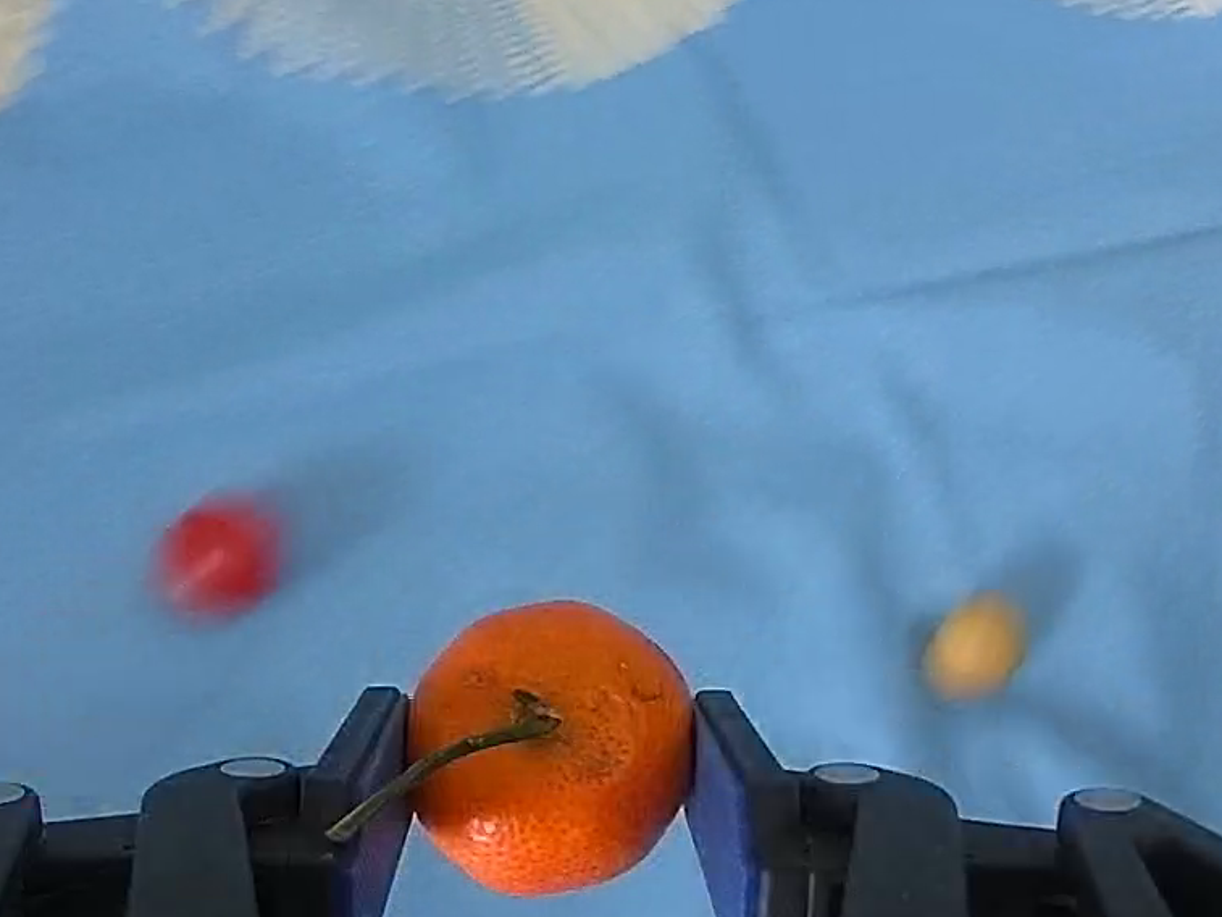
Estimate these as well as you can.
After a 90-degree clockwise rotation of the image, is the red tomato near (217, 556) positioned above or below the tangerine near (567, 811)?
above
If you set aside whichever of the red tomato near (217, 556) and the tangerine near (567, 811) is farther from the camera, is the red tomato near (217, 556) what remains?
no
